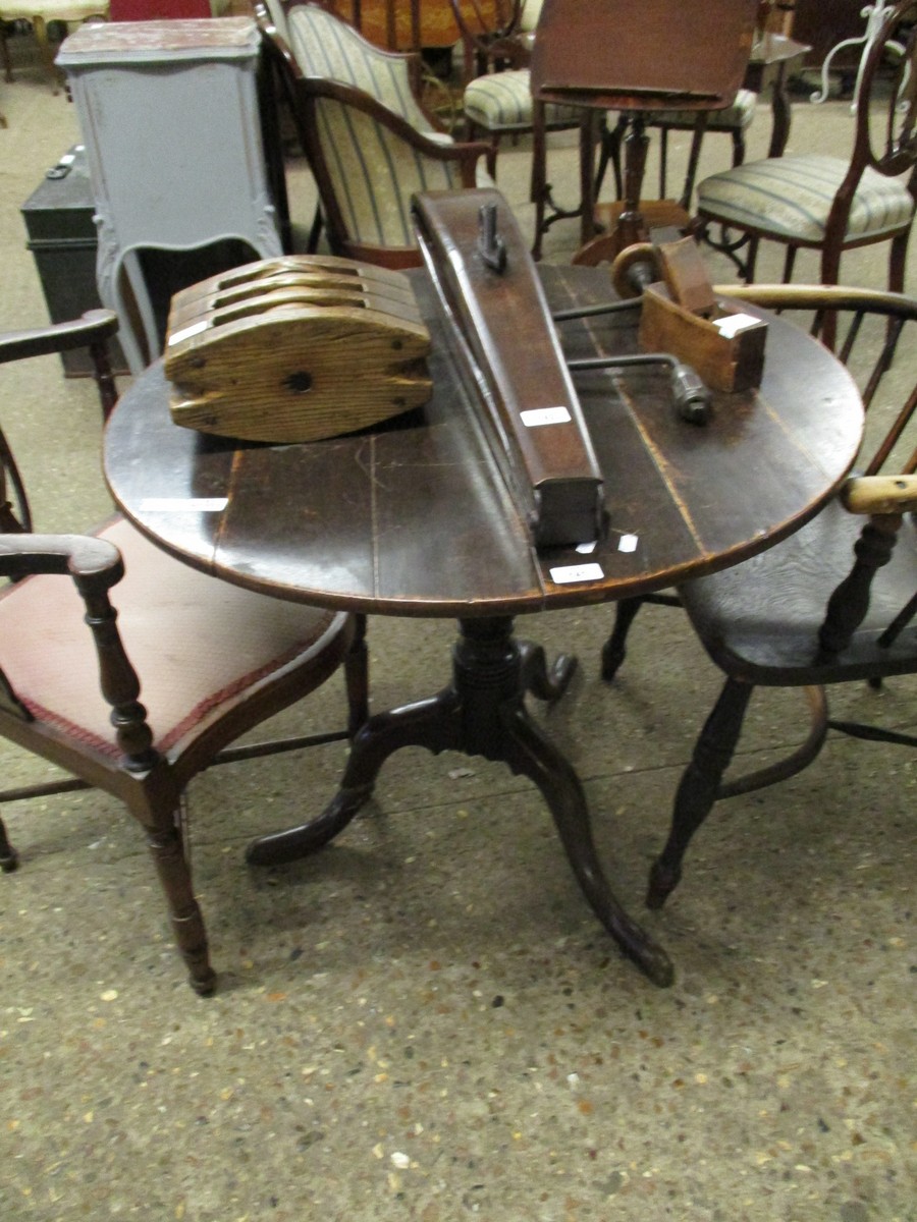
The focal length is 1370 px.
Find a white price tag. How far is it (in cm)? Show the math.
Location: (183, 503)
Opposite edges: (141, 505), (227, 503)
Size in the image = √((227 − 141)² + (505 − 503)²) = 86 px
Real size ≈ 9.0 cm
Depth = focal length × real size ÷ size in the image = 1370 × 9.0 ÷ 86 = 143.4 cm
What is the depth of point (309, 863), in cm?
195.8
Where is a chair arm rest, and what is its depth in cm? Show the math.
Location: (391, 120)
Opposite edges: (295, 78), (475, 159)
Size in the image = √((475 − 295)² + (159 − 78)²) = 197 px
Real size ≈ 39.4 cm
Depth = focal length × real size ÷ size in the image = 1370 × 39.4 ÷ 197 = 274.0 cm
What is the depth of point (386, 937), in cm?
185.3
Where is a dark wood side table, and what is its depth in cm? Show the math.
Location: (478, 537)
Opposite edges: (166, 549), (839, 482)
Size in the image = √((839 − 166)² + (549 − 482)²) = 676 px
Real size ≈ 71.2 cm
Depth = focal length × real size ÷ size in the image = 1370 × 71.2 ÷ 676 = 144.3 cm
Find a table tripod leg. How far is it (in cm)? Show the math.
Location: (580, 838)
Opposite edges: (511, 711), (662, 988)
Size in the image = √((662 − 511)² + (988 − 711)²) = 315 px
Real size ≈ 42.1 cm
Depth = focal length × real size ÷ size in the image = 1370 × 42.1 ÷ 315 = 183.1 cm
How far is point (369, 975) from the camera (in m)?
1.809
